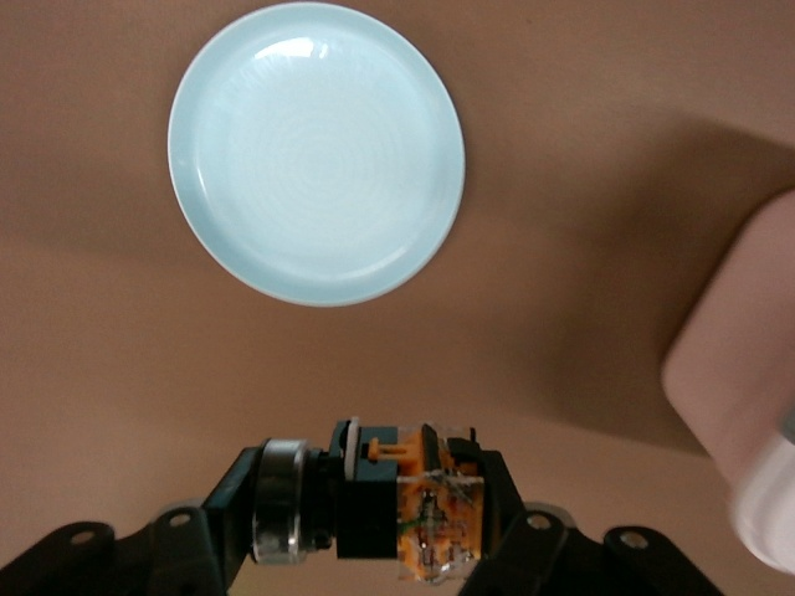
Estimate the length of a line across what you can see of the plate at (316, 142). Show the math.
Actual size ≈ 18.5 cm
Edge pixels: (168, 153), (463, 153)
Size in pixels = 463 - 168 = 295 px
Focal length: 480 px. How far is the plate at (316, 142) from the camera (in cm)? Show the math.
Distance = focal length × actual size / size in pixels = 480 × 18.5 / 295 = 30.1 cm
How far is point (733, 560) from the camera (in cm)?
50.1
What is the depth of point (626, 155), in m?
0.326
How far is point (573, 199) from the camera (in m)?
0.337
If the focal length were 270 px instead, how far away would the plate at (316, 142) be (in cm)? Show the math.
Distance = focal length × actual size / size in pixels = 270 × 18.5 / 295 = 16.9 cm
